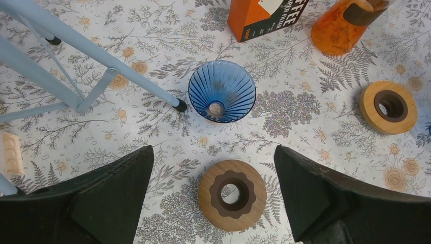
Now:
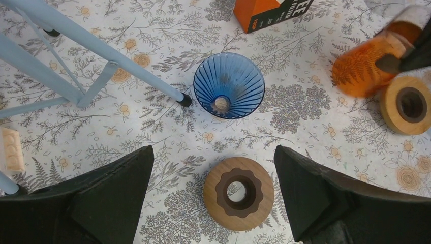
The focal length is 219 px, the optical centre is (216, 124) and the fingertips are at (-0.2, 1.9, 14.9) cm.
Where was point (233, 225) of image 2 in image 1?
[227, 226]
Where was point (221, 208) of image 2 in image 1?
[215, 209]
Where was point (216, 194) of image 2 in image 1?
[210, 196]
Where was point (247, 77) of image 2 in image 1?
[240, 83]
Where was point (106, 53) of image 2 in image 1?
[106, 60]
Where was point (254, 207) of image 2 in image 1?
[247, 208]
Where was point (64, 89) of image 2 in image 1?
[64, 94]
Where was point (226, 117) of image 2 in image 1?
[219, 121]
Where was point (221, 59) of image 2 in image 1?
[215, 66]
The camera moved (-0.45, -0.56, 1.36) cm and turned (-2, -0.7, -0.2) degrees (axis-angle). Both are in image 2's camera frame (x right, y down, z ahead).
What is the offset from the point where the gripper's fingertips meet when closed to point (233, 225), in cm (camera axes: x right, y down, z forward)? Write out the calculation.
In image 1: (227, 226)
Lens distortion: small
Without the rotation = (227, 226) rotated by (2, 0.7, 0.2) degrees = (229, 217)
Parallax in y = 217 - 225 = -8 px, too small to triangulate
Depth ~ 29.4 cm
Right of the camera = (x - centre x) * depth / focal length = (233 - 216) * 29.4 / 219 = 2.3 cm
Down from the camera = (y - centre y) * depth / focal length = (225 - 124) * 29.4 / 219 = 13.6 cm
From the fingertips = (right, down, depth) - fingertips = (2.3, 13.6, 29.4) - (-0.2, 1.9, 14.9) = (2.5, 11.7, 14.5) cm
Would the fingertips close on that exact spot? no
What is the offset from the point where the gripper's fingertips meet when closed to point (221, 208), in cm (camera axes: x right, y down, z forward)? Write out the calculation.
In image 1: (215, 209)
Lens distortion: small
Without the rotation = (215, 209) rotated by (2, 0.7, 0.2) degrees = (217, 200)
Parallax in y = 200 - 208 = -8 px, too small to triangulate
Depth ~ 29.8 cm
Right of the camera = (x - centre x) * depth / focal length = (221 - 216) * 29.8 / 219 = 0.7 cm
Down from the camera = (y - centre y) * depth / focal length = (208 - 124) * 29.8 / 219 = 11.4 cm
From the fingertips = (right, down, depth) - fingertips = (0.7, 11.4, 29.8) - (-0.2, 1.9, 14.9) = (0.9, 9.5, 14.9) cm
Would the fingertips close on that exact spot? no
